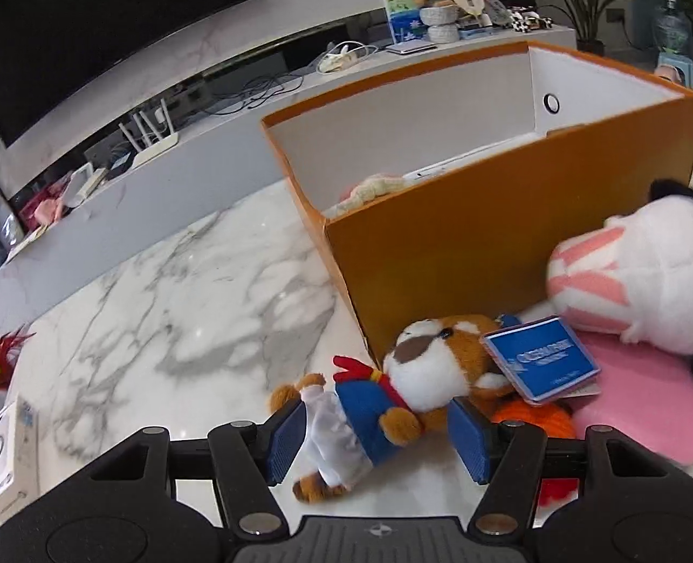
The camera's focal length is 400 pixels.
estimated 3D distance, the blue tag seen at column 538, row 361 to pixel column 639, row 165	16cm.
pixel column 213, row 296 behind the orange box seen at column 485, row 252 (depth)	15cm.
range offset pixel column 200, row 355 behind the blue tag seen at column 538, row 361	15cm.
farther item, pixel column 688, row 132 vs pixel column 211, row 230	Pixel column 211, row 230.
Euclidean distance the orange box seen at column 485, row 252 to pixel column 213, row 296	25cm.
